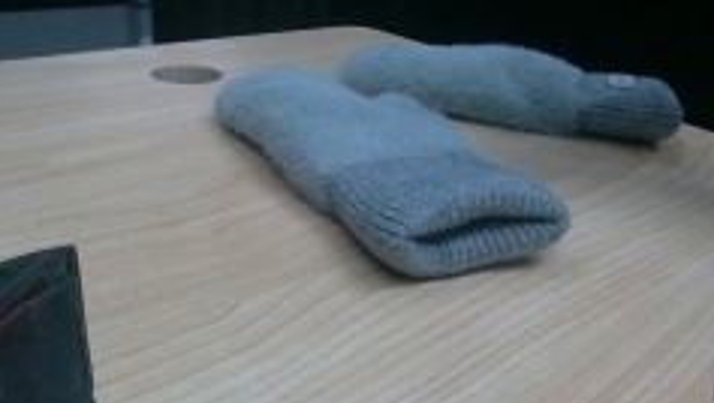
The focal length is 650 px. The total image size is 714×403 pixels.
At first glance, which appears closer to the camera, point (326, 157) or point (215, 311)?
point (215, 311)

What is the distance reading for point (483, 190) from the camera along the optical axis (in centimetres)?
24.9

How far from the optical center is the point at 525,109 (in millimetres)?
419

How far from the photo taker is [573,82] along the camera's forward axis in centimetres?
41.9

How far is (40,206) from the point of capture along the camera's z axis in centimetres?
27.6

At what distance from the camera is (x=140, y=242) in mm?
257

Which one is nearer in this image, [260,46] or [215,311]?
[215,311]

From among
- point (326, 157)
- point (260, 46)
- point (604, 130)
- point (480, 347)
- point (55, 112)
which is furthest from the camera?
point (260, 46)

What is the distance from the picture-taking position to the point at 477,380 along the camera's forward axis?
19.9 centimetres

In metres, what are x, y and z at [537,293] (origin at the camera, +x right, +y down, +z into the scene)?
(0.069, 0.036, 0.251)

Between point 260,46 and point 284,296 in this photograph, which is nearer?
point 284,296

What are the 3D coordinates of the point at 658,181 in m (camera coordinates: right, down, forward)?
(0.168, -0.010, 0.369)

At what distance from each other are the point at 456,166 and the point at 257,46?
1.141 ft

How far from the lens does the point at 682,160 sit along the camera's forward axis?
0.40 meters

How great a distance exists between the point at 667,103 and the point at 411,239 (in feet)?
0.82

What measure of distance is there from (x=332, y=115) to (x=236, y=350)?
152 mm

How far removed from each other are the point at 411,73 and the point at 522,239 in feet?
0.65

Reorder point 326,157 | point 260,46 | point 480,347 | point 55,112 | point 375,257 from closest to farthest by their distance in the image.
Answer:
point 480,347
point 375,257
point 326,157
point 55,112
point 260,46

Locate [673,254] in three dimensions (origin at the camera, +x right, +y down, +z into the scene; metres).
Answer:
(0.140, 0.024, 0.291)

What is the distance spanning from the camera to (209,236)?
0.27 meters

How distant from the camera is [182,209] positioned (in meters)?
0.29

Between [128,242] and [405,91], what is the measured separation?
0.23 metres

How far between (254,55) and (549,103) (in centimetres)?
24.6
